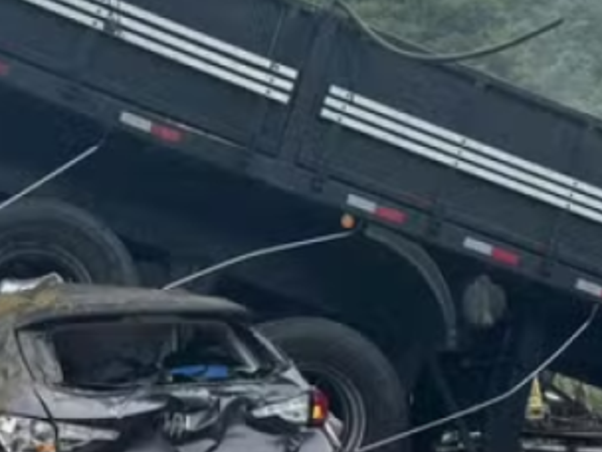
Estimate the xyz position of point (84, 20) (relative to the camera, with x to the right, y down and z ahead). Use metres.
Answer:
(-1.07, -1.01, 7.69)

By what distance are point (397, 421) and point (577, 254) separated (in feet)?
4.33

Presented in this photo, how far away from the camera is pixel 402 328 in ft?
28.7

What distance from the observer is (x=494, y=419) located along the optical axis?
897cm

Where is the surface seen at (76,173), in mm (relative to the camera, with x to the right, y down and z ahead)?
(-1183, -276, 8216)

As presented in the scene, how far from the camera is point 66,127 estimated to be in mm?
7968

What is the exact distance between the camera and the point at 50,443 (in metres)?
5.72

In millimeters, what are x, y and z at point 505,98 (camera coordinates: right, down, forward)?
(1076, -669, 8175)

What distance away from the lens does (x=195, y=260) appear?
8.50m

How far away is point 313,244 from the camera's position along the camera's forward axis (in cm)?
841

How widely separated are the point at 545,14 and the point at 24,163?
1044 inches

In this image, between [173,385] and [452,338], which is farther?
[452,338]

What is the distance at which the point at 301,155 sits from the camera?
26.1 feet

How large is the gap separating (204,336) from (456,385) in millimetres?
2718

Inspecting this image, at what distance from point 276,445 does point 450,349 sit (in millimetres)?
2535

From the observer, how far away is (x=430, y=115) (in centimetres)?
811

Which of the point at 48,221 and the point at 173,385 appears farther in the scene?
the point at 48,221

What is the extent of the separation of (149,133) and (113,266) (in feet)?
2.33

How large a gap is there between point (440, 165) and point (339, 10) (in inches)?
38.1

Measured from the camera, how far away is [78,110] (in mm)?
7660
